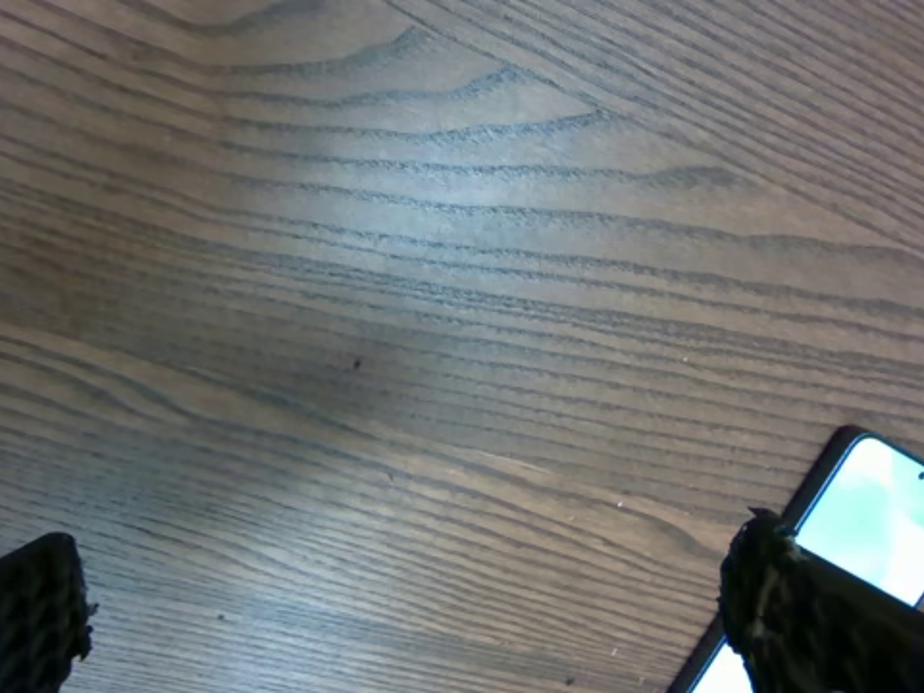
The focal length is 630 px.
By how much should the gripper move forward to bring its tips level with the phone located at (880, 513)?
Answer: Something like 4.7 in.
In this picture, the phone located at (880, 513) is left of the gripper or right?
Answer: My answer: right.
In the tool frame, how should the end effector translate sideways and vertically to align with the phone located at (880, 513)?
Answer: The gripper should go 7.6 in right and 3.7 in down.
